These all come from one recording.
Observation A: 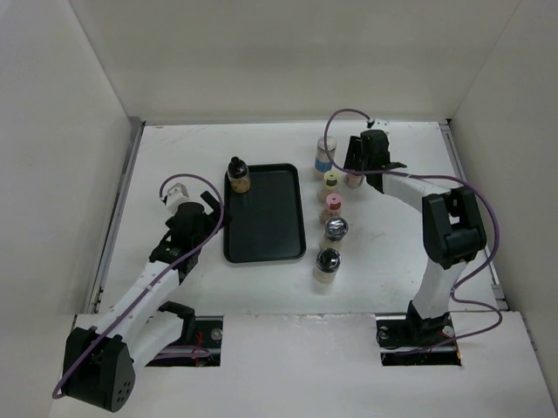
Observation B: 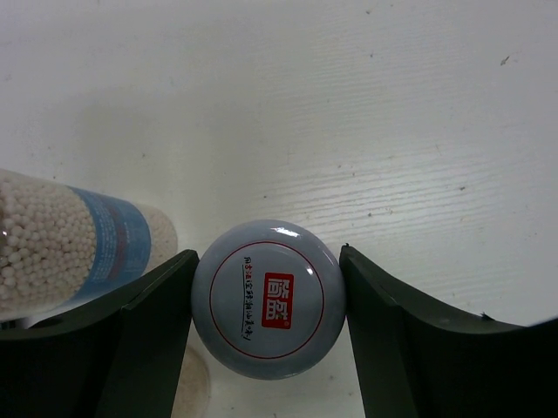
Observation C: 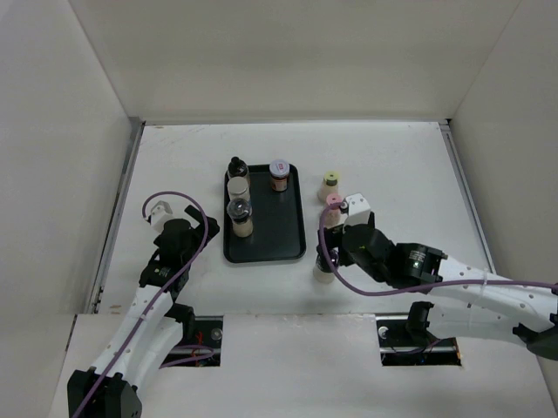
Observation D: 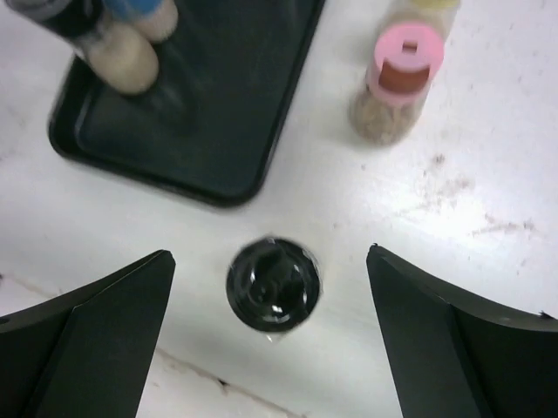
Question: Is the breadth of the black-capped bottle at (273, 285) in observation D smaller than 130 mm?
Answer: Yes

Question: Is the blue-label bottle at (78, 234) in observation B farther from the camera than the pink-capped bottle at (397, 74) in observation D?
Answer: No

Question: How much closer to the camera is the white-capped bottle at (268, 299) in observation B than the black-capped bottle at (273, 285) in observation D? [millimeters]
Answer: 88

